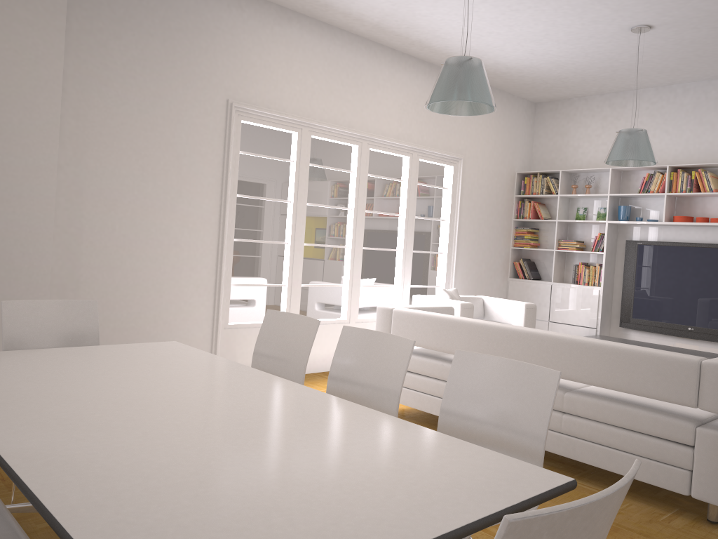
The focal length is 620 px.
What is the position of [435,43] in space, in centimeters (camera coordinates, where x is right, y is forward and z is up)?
(81, 656, 224)

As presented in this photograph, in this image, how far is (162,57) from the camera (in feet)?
16.5

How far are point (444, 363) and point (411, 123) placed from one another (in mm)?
3442

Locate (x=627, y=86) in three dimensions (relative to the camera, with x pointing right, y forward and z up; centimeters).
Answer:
(331, 766, 209)

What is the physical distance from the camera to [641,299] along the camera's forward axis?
745cm

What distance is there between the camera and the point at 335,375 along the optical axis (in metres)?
3.01

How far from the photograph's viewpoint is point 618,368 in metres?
3.57

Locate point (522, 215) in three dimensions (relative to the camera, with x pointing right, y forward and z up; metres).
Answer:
(2.25, 8.56, 0.57)

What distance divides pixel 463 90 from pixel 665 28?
3.07 metres

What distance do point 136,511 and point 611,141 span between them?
25.8 ft

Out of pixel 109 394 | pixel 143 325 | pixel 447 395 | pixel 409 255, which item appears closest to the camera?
pixel 109 394

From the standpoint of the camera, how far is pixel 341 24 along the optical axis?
619cm

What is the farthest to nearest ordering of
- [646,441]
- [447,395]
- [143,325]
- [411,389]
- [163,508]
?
1. [143,325]
2. [411,389]
3. [646,441]
4. [447,395]
5. [163,508]

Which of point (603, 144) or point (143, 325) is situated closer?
point (143, 325)

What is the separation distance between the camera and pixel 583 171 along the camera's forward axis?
26.3 feet

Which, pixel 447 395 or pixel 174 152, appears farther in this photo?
pixel 174 152

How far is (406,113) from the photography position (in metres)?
7.02

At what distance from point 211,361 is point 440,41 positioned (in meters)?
4.69

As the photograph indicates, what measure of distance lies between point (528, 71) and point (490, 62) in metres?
0.56

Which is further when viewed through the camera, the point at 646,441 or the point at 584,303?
the point at 584,303

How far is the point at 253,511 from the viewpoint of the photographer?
1.38m

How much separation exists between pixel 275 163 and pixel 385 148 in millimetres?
1459

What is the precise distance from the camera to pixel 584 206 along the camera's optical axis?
26.6ft
